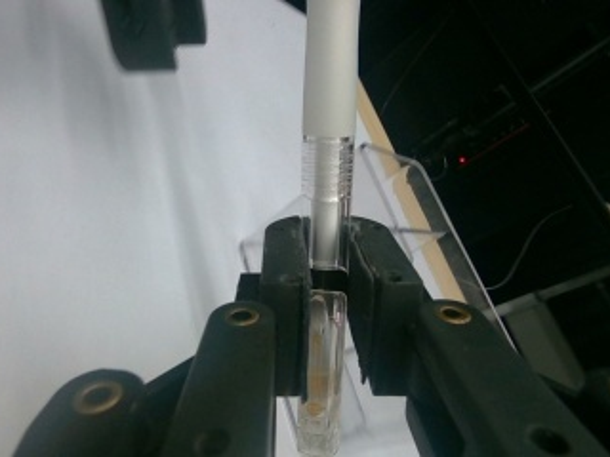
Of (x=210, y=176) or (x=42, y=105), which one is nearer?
(x=42, y=105)

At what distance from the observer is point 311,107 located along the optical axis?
0.312 ft

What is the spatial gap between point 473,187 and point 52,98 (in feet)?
5.511

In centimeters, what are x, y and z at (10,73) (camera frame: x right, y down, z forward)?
(-14.9, -7.9, 20.1)

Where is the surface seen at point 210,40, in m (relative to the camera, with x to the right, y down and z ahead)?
(-0.079, -0.158, 0.344)

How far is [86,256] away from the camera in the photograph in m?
0.183

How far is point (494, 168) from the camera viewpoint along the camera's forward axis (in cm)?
165.0

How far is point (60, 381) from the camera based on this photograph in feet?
0.500

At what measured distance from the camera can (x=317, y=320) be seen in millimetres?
94

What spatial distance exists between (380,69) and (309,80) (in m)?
1.554

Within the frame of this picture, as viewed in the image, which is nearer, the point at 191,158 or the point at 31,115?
the point at 31,115

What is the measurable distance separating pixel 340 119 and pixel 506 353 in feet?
0.192

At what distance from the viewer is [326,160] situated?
3.76 inches

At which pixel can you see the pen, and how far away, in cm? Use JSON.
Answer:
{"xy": [328, 115], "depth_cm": 9.4}

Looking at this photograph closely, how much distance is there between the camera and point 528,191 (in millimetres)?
1479

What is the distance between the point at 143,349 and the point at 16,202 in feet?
0.279

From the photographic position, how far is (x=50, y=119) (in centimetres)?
20.4

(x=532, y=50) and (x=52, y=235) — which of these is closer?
(x=52, y=235)
